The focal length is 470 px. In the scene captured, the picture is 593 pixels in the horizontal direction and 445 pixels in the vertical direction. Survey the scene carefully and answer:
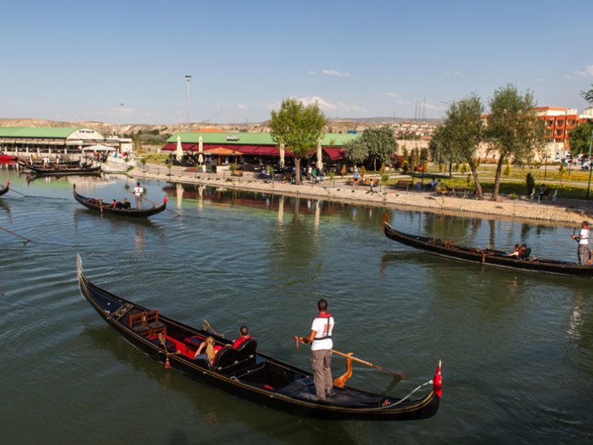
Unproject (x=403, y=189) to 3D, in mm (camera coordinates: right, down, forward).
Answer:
(10395, -3198, 46328)

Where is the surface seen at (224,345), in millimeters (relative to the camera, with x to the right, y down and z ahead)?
(-1813, 3117, 11953)

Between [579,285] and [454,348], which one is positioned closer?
[454,348]

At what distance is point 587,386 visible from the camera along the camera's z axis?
12535 mm

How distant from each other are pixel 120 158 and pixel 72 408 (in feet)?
225

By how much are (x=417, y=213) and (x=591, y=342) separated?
23.4 m

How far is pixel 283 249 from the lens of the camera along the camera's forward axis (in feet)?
83.9

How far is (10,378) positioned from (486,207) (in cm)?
3489

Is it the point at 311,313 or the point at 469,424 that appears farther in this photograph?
the point at 311,313

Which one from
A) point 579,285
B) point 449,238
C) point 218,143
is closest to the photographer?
point 579,285

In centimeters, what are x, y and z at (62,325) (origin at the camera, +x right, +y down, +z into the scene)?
(-750, 328, 1504)

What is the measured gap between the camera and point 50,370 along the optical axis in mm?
12481

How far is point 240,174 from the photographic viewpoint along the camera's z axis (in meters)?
59.5

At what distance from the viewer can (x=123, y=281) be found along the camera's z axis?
19.3m

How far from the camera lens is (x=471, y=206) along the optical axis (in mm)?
38584

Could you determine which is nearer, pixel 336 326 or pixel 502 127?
pixel 336 326

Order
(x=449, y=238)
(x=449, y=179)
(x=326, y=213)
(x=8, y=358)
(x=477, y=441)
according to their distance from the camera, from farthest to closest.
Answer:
(x=449, y=179) → (x=326, y=213) → (x=449, y=238) → (x=8, y=358) → (x=477, y=441)

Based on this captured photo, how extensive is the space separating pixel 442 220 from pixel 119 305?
2638 cm

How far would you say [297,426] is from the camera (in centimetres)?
1042

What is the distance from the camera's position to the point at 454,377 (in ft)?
41.5

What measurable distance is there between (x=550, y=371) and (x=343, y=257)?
1238 cm

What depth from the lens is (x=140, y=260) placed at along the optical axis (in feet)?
73.2

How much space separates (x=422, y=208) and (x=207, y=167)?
34.2 m
